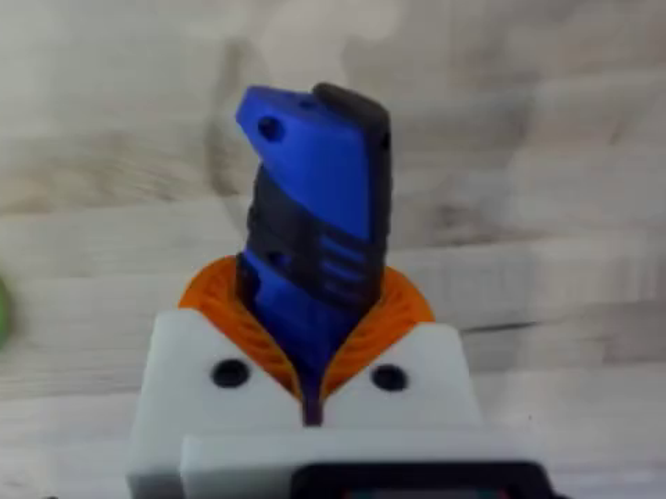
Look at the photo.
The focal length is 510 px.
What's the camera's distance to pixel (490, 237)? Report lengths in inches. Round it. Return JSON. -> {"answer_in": 13}
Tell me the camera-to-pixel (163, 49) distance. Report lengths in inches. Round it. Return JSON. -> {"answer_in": 11}
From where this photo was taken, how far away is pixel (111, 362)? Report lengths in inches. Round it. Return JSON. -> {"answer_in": 14}
